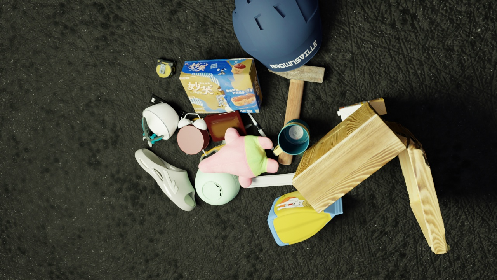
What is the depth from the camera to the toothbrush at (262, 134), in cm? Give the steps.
Opposite edges: (248, 112), (276, 156)
True size parallel to the image plane ≈ 15.7 cm
Size in the image = √((276 - 248)² + (156 - 112)²) = 52 px
Focal length ≈ 360 px
Depth = focal length · true size / size in the image = 360 · 15.7 / 52 = 108.7 cm
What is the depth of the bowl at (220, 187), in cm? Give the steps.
Opposite edges: (194, 187), (240, 187)
True size parallel to the image plane ≈ 14.5 cm
Size in the image = 240 - 194 = 46 px
Depth = focal length · true size / size in the image = 360 · 14.5 / 46 = 113.5 cm
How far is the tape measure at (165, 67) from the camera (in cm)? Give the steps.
Opposite edges: (155, 68), (175, 68)
True size parallel to the image plane ≈ 6.1 cm
Size in the image = 175 - 155 = 20 px
Depth = focal length · true size / size in the image = 360 · 6.1 / 20 = 109.8 cm
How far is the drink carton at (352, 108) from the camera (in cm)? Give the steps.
Opposite edges: (337, 115), (385, 105)
True size parallel to the image plane ≈ 13.4 cm
Size in the image = √((385 - 337)² + (115 - 105)²) = 49 px
Depth = focal length · true size / size in the image = 360 · 13.4 / 49 = 98.4 cm
